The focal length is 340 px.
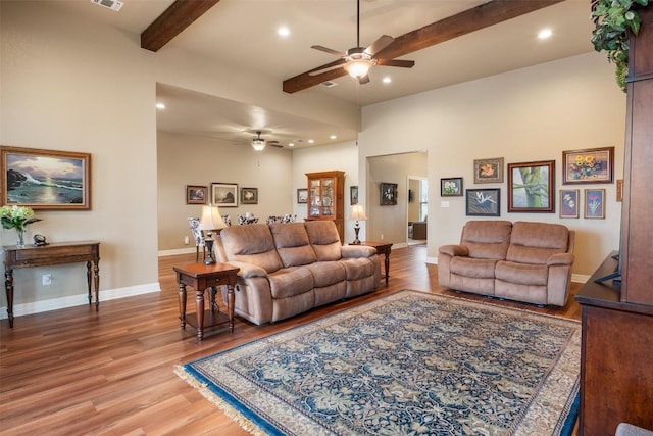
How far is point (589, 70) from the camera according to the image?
5086mm

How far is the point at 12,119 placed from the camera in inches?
144

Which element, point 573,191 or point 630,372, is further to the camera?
point 573,191

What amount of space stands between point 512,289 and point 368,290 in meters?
1.75

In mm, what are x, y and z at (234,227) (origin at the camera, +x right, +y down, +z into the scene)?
(-1057, 105, 3930)

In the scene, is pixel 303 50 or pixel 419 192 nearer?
pixel 303 50

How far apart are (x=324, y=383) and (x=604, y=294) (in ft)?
5.46

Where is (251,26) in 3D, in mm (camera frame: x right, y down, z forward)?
(-925, -2367, 4234)

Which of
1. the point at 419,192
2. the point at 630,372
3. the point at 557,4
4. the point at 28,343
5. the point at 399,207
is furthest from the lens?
the point at 419,192

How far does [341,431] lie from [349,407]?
0.71ft

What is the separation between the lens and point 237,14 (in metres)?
3.97

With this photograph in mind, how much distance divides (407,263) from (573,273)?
270cm

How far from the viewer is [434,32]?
4.18 metres

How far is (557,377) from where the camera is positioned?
238 cm

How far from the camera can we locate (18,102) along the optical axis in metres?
3.69

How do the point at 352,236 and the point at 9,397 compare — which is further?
the point at 352,236

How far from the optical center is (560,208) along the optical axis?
5383 mm

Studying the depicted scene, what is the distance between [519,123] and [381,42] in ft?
11.9

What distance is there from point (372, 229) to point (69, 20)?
663 centimetres

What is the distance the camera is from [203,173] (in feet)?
29.1

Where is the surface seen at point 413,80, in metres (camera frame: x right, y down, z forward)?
(1.55, -2.45, 6.11)

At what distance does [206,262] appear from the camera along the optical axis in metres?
3.40

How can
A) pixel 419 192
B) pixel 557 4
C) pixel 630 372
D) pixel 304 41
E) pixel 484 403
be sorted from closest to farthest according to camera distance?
1. pixel 630 372
2. pixel 484 403
3. pixel 557 4
4. pixel 304 41
5. pixel 419 192
